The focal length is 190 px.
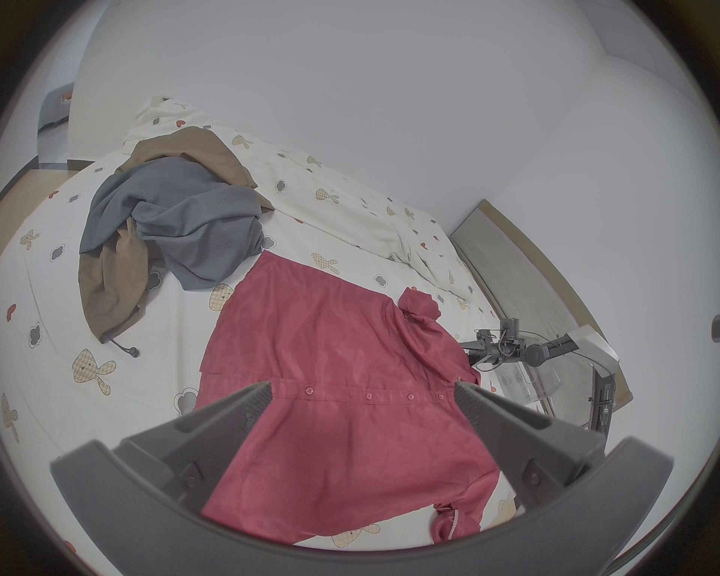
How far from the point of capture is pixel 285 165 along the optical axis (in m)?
0.60

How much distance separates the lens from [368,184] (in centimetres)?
99.1

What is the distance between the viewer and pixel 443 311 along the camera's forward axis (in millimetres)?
659

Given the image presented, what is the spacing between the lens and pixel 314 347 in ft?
1.06

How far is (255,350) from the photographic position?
0.875ft

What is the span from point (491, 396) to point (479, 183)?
59.45 inches

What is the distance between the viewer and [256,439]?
0.615 feet

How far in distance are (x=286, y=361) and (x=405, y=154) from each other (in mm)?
1102

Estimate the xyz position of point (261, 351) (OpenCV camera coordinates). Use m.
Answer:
(-0.149, 0.093, 0.270)

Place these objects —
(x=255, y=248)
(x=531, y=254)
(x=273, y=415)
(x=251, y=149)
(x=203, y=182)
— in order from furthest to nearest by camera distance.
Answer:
(x=531, y=254) > (x=251, y=149) > (x=255, y=248) > (x=203, y=182) > (x=273, y=415)

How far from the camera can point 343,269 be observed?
0.52 metres

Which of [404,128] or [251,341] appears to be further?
[404,128]

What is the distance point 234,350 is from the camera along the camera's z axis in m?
0.25

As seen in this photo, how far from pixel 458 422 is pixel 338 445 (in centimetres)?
27.7

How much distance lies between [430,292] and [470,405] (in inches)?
25.58

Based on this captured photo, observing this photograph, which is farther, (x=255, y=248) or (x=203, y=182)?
(x=255, y=248)

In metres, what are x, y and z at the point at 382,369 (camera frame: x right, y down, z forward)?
(0.044, 0.154, 0.357)

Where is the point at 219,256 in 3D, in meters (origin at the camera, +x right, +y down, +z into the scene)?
(-0.232, -0.056, 0.278)

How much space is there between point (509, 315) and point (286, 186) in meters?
1.22

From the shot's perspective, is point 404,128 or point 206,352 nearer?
point 206,352

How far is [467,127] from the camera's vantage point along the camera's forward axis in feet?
2.69

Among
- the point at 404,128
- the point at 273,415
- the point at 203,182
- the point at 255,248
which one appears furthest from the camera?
the point at 404,128

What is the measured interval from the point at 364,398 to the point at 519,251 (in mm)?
1185
